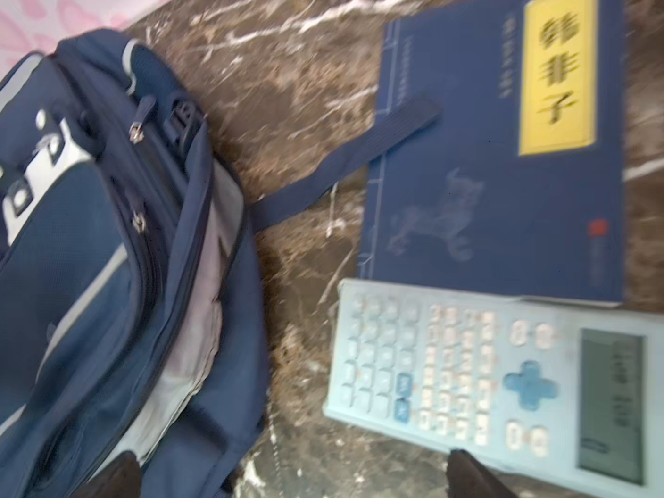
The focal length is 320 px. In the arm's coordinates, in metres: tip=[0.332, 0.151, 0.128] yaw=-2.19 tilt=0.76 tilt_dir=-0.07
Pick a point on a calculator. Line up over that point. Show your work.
Calculator: pixel (477, 384)
Where the gripper would land: (366, 380)
Error right in the image ≈ 0.058 m
Error up in the image ≈ 0.002 m
Image right, in the arm's axes = (cos(yaw), sin(yaw)) = (cos(-2.19), sin(-2.19)) = (-0.580, -0.814)
Image up, in the arm's axes = (-sin(yaw), cos(yaw)) = (0.814, -0.580)
Move = error right · image right + error up · image up = 0.058 · (-0.580, -0.814) + 0.002 · (0.814, -0.580) = (-0.032, -0.048) m
Target = tip + move = (0.332, 0.151) + (-0.032, -0.048) = (0.300, 0.103) m
Length of the move = √((-0.032)² + (-0.048)²) = 0.058 m
Already lined up (within 0.02 m)? 0.058 ≥ 0.02, so no
